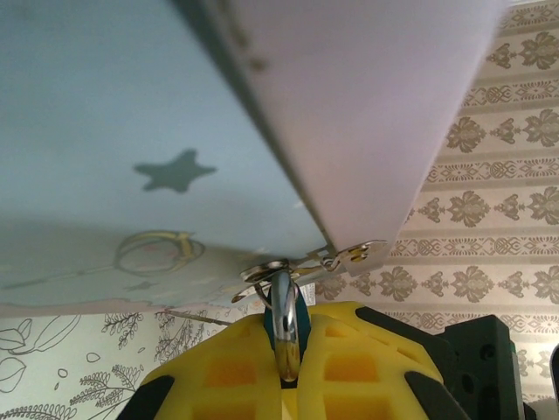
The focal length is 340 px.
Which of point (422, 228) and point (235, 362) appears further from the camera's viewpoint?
point (422, 228)

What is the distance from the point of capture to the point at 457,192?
2.109 ft

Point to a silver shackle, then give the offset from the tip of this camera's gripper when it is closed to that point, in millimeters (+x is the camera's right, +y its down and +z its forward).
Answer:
(286, 326), offset (-1, -9, -20)

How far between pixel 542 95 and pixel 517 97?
0.041m

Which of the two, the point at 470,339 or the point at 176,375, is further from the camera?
the point at 470,339

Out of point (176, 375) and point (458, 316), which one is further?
point (458, 316)

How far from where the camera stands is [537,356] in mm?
604

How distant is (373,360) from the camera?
0.070 m

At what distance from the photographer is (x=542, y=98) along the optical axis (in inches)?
24.18

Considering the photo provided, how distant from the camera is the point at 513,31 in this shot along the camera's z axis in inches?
24.76

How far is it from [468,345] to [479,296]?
585 mm

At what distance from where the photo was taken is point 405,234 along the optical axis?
2.169 ft

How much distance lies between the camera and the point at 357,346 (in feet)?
0.241

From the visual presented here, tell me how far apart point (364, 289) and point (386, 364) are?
2.087ft

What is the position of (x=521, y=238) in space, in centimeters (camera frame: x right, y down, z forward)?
(43.6, 5.1, 61.6)

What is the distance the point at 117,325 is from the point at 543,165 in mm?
729

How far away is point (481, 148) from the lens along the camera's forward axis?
63.5cm

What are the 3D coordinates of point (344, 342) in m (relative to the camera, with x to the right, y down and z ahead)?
(0.014, 0.029, 0.076)
